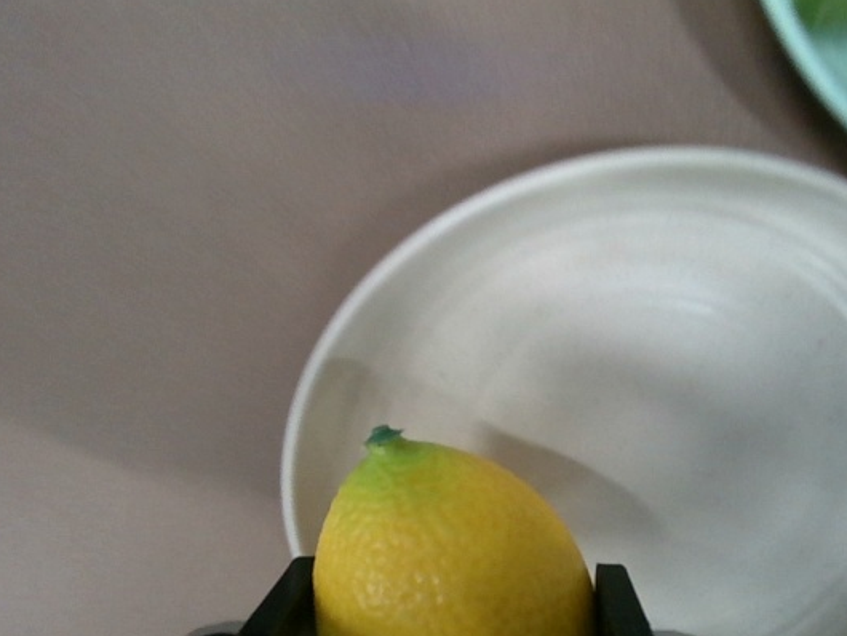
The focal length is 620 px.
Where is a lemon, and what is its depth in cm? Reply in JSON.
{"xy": [453, 588], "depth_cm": 11.7}
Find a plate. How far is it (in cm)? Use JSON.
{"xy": [737, 365], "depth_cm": 16.4}
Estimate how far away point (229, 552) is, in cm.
20.2
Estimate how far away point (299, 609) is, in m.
0.136
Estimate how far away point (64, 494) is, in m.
0.197
